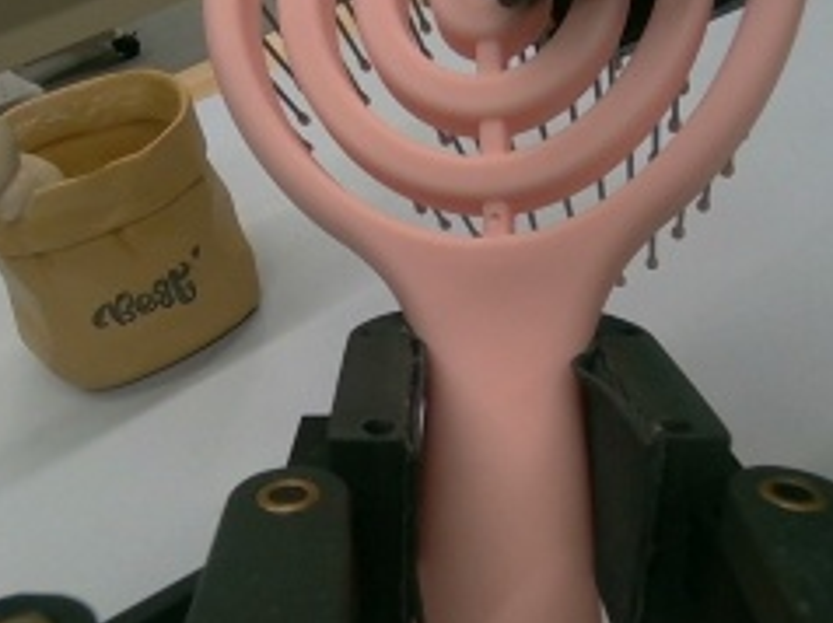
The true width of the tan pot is 70 mm.
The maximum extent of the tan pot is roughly 98 mm.
